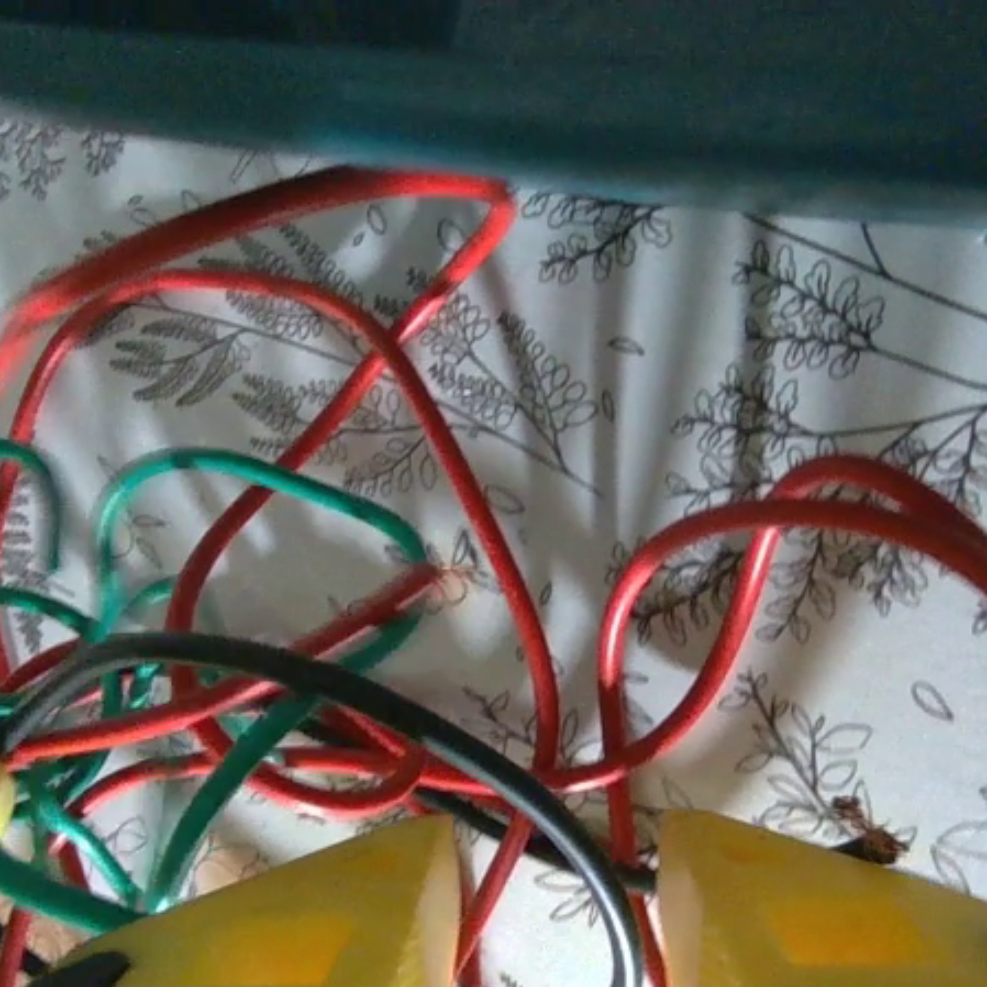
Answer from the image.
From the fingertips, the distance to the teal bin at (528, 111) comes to 0.08 metres.
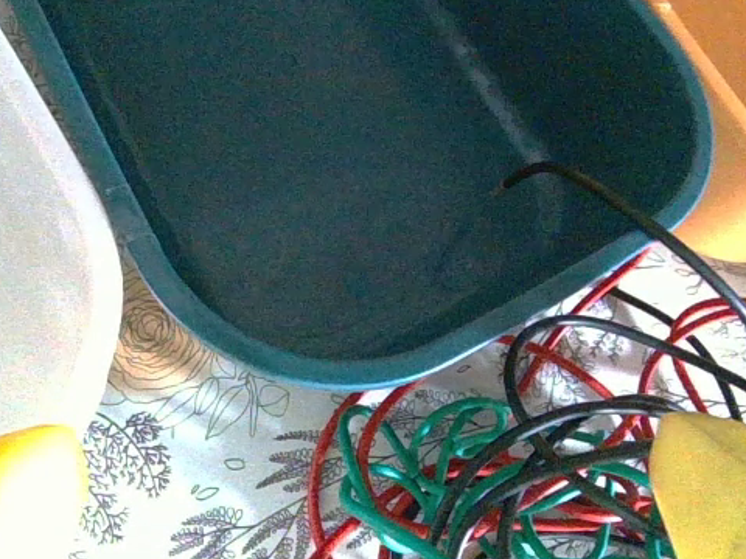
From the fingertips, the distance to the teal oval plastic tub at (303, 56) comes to 0.17 metres.
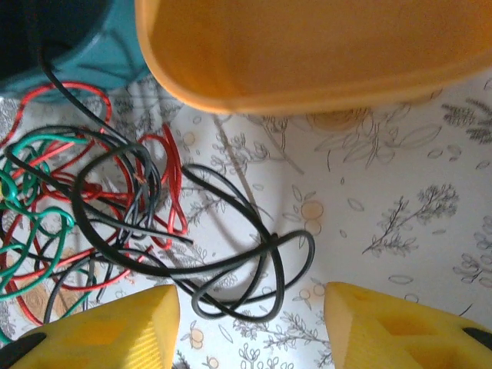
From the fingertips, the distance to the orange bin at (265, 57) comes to 0.14 metres.
